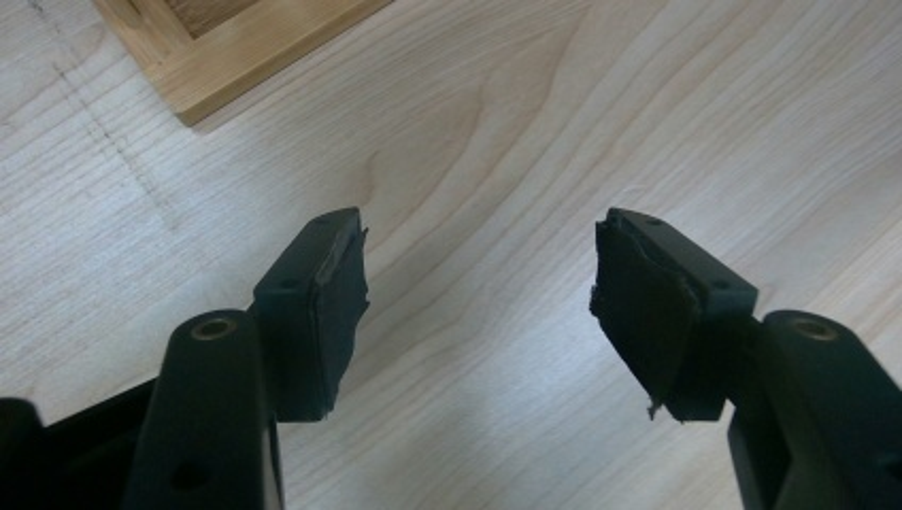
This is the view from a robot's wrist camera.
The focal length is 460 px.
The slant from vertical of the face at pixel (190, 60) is 89°.
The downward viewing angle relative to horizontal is 80°.
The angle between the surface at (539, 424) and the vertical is 90°.
